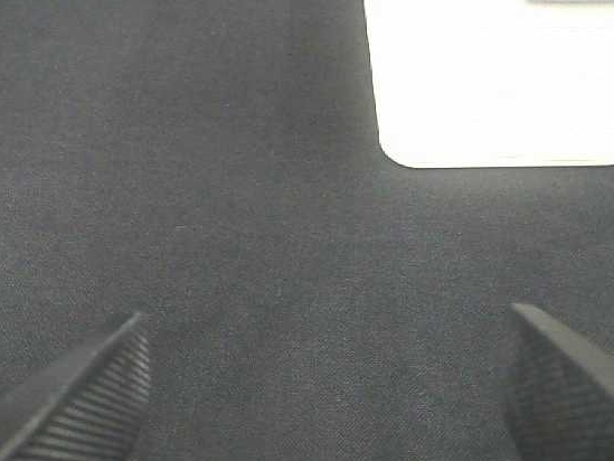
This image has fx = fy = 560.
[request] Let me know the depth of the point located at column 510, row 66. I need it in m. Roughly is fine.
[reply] About 0.37 m
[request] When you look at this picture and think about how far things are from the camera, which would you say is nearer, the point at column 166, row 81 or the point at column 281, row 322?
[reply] The point at column 281, row 322
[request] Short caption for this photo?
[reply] Gripper above a mostly bare surface
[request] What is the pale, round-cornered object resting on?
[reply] A dark, fabric-like surface
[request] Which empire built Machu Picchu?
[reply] The Inca Empire
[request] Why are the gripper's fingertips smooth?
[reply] They aren't; they're ridged
